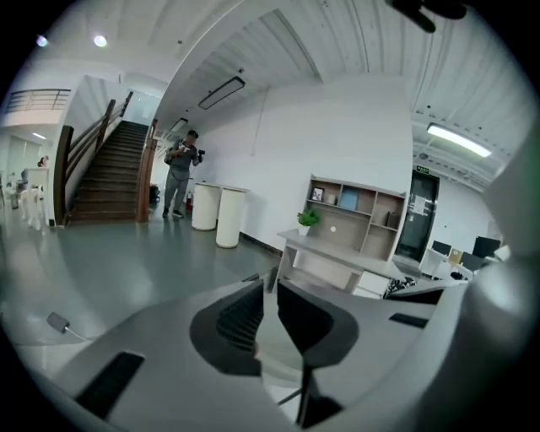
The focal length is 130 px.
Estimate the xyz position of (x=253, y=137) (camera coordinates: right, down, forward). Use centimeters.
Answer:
(-25.0, -122.3, 182.2)

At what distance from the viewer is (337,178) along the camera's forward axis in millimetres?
1168

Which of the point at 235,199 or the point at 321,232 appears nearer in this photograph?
the point at 321,232

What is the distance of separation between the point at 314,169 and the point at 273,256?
1131 mm

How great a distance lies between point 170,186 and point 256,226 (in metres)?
1.985

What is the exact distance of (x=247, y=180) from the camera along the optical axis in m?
1.891

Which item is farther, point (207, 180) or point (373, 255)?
point (207, 180)

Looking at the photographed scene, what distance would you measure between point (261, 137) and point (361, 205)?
1590mm

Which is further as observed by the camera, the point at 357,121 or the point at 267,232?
the point at 267,232

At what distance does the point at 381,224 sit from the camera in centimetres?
91.2

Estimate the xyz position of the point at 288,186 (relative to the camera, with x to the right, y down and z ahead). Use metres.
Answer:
(0.223, -0.342, 1.492)

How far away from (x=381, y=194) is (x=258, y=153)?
1603 mm

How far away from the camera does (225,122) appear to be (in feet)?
7.564

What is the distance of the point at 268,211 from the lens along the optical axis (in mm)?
1667

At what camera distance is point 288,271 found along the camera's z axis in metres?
1.277

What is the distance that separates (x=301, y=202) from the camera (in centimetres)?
140.0

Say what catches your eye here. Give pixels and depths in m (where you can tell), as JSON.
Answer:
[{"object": "person", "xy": [180, 173], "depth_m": 2.156}, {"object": "staircase", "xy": [105, 182]}, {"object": "potted plant", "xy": [309, 219], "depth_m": 1.115}]

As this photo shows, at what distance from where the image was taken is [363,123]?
95.6 centimetres
